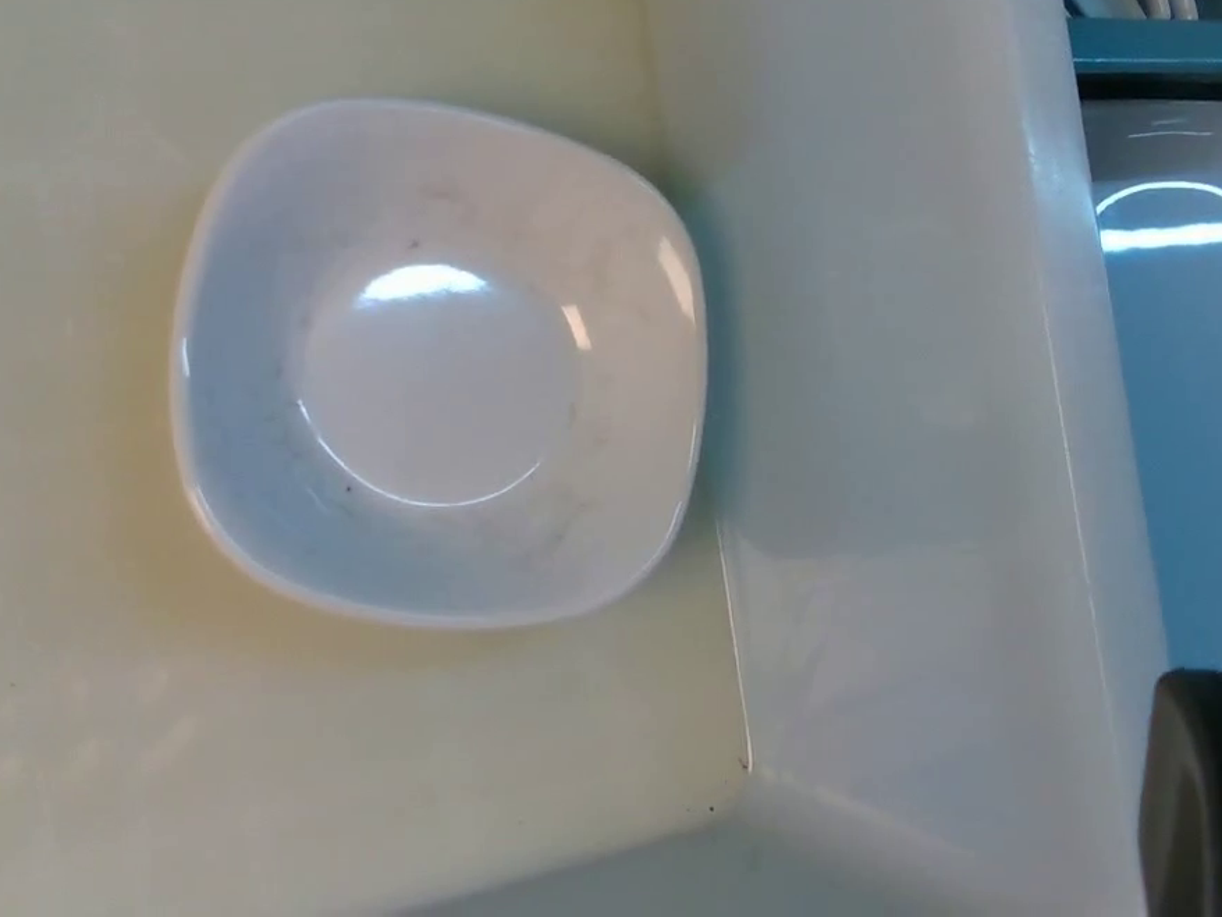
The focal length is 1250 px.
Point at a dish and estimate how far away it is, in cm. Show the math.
Location: (434, 359)
Edge pixels: (174, 332), (704, 402)
Span in the image = √((704 - 174)² + (402 - 332)²) = 535 px
True span ≈ 12.7 cm
Distance from the camera = focal length · true span / span in the image = 1250 · 12.7 / 535 = 29.7 cm
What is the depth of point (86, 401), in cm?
29.6
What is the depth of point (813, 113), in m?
0.291
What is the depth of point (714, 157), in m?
0.337
